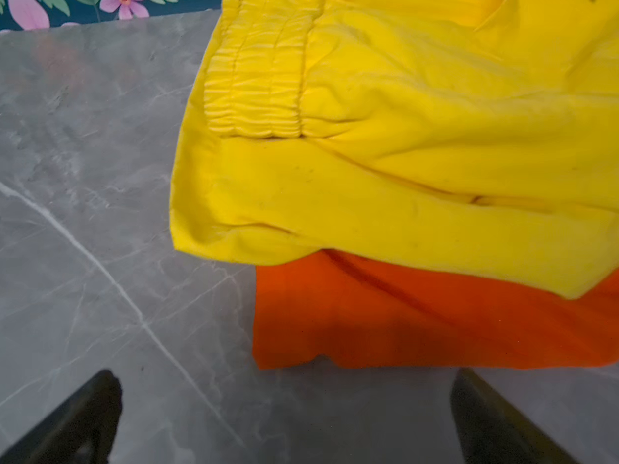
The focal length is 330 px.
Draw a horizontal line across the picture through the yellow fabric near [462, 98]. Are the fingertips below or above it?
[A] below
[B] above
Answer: A
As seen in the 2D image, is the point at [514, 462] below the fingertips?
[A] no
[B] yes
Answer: B
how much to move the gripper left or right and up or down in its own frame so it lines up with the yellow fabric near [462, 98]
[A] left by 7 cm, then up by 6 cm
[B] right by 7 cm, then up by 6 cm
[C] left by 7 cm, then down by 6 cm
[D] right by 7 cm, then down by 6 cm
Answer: B
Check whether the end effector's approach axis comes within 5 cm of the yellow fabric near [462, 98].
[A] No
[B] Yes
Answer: A
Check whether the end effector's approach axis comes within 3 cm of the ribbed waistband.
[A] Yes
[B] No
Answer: B
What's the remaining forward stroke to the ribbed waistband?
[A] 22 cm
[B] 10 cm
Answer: B
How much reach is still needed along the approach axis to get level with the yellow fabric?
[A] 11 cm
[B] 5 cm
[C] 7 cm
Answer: C
